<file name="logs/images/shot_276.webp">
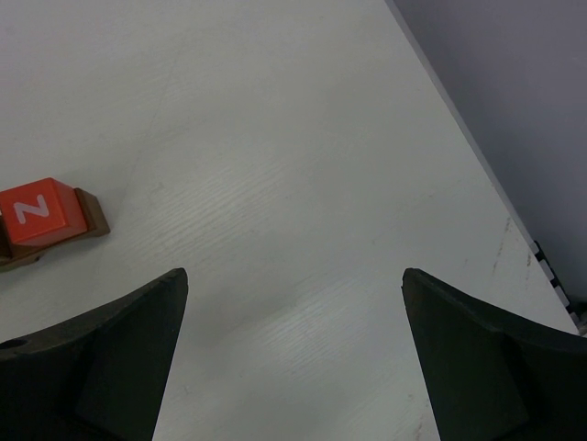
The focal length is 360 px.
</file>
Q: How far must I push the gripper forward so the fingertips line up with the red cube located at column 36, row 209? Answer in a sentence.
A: The remaining forward travel before the fingers are even with the red cube located at column 36, row 209 is 4.7 centimetres.
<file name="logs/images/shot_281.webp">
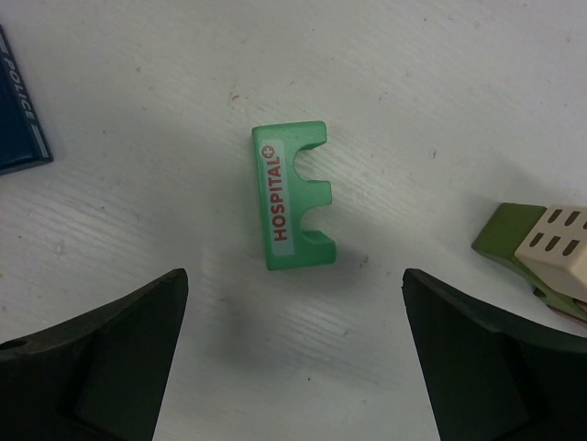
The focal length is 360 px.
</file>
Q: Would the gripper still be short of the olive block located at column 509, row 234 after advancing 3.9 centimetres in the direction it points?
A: nope
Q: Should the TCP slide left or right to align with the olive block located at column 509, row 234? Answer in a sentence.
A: The olive block located at column 509, row 234 lies to the gripper's right.
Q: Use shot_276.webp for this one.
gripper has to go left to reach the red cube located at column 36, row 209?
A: yep
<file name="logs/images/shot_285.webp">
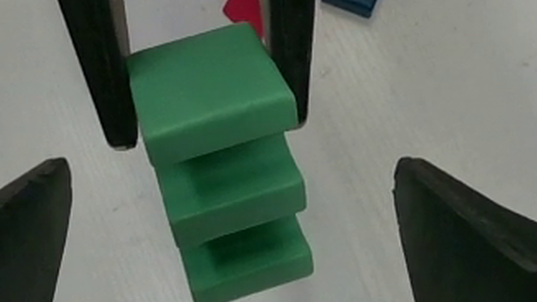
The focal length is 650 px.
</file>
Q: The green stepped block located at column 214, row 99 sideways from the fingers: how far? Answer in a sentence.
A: In the left-right direction, the green stepped block located at column 214, row 99 is displaced from the claw by 0.5 centimetres left.
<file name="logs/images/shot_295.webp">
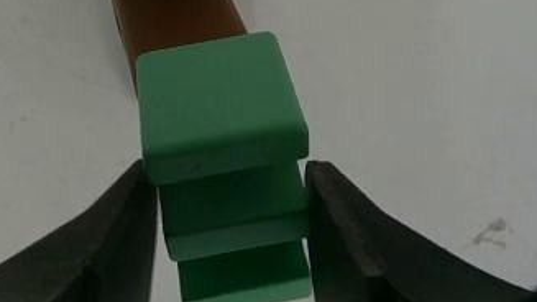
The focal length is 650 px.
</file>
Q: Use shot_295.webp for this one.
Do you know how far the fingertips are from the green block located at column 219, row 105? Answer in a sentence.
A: The green block located at column 219, row 105 sits 3.1 centimetres from the gripper's fingertips.
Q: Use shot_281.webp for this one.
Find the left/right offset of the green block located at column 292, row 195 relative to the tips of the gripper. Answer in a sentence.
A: The off-center distance of the green block located at column 292, row 195 from the gripper centerline is 0.2 centimetres left.
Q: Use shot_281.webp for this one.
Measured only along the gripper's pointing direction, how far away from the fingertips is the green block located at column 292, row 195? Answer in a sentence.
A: The remaining forward travel before the fingers are even with the green block located at column 292, row 195 is 2.0 centimetres.
